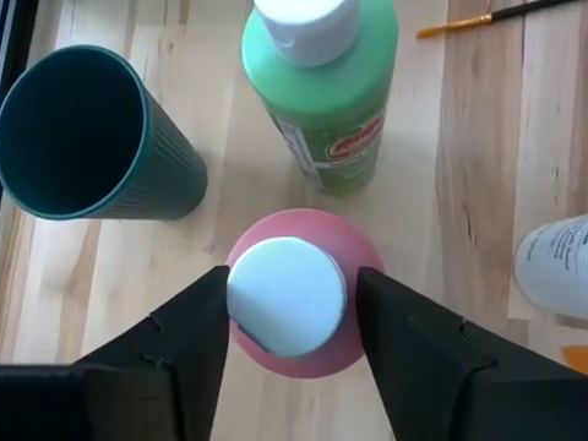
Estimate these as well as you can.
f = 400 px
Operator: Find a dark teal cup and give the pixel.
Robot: (74, 129)
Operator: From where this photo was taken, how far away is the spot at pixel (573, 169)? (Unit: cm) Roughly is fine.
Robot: approximately 24 cm
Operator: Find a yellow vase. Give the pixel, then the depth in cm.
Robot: not visible
